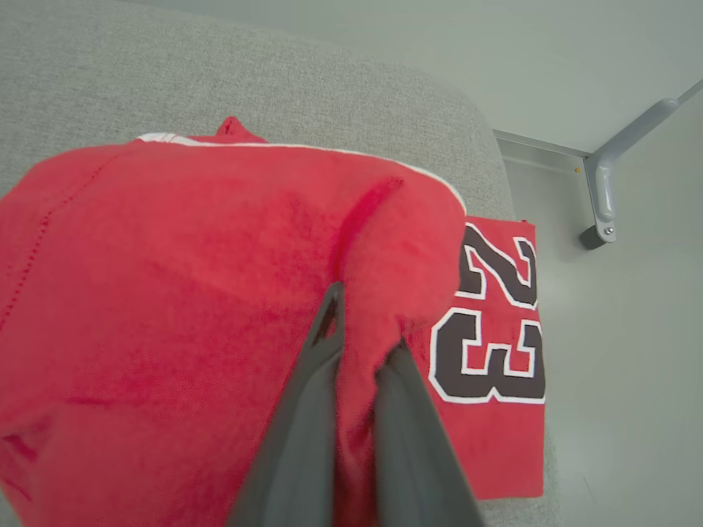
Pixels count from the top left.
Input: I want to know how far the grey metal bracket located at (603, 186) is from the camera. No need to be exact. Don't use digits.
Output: thirty-one inches
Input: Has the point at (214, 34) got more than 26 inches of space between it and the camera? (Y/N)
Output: N
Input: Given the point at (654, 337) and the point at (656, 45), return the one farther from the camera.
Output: the point at (654, 337)
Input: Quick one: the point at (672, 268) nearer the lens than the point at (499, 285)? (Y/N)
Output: N
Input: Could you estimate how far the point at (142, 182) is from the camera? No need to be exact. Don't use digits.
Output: five inches
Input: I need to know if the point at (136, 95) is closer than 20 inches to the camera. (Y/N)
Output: Y
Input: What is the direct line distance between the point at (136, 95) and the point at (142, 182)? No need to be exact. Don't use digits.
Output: five inches
